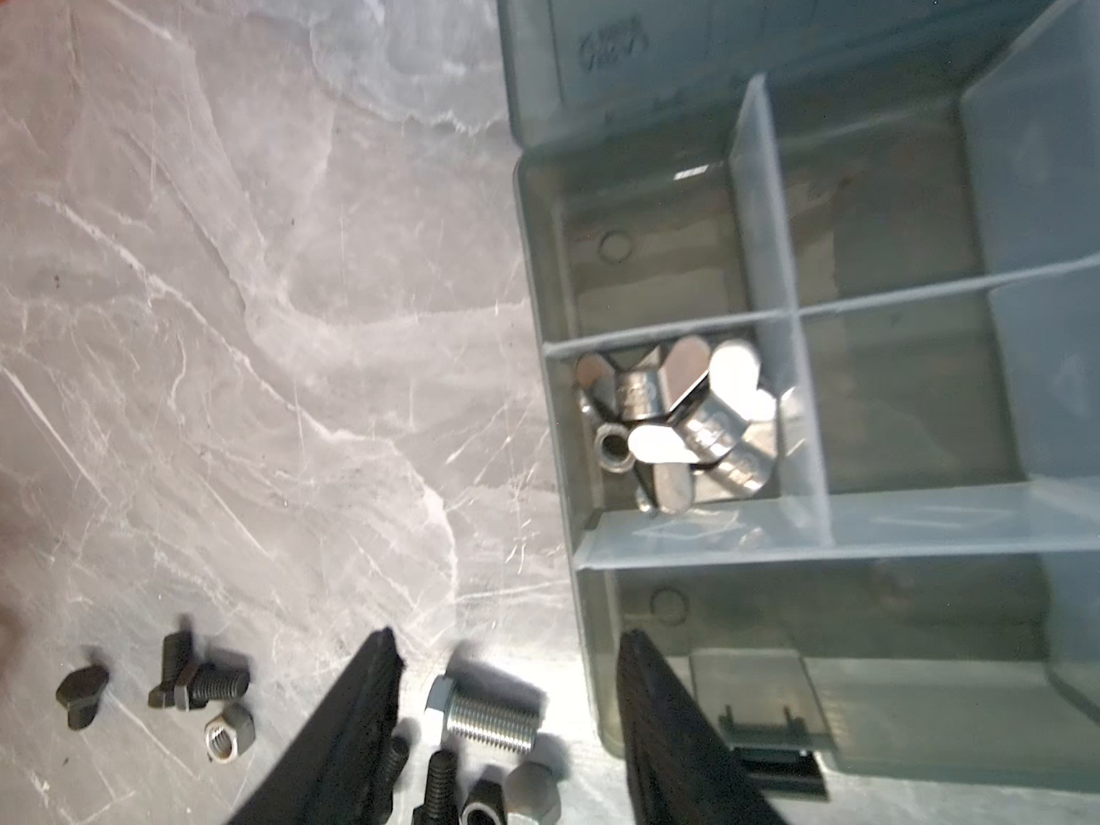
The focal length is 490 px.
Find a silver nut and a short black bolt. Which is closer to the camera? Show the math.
Silver nut: pixel (230, 732), depth: about 26.6 cm
Short black bolt: pixel (442, 775), depth: about 22.4 cm
Comparison: 22.4 < 26.6
Answer: short black bolt
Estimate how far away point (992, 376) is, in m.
0.166
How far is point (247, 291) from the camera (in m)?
0.268
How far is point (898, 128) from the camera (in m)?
0.172
